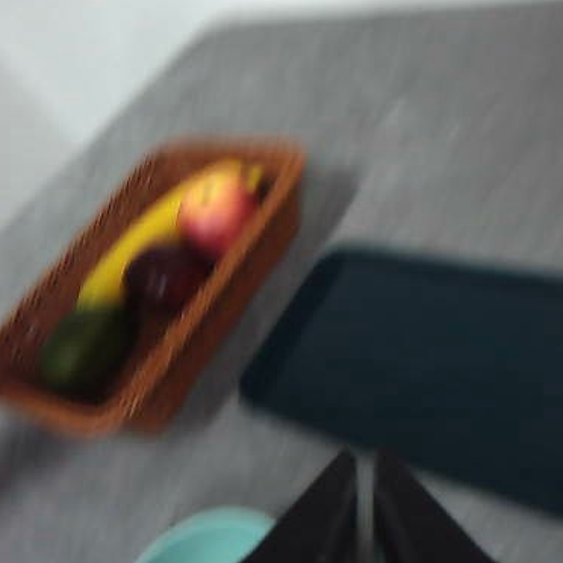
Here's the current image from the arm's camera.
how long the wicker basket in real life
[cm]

approximately 29.0 centimeters

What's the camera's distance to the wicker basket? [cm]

approximately 47.3 centimeters

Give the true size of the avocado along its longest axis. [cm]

approximately 7.9 centimeters

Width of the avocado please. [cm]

approximately 5.5 centimeters

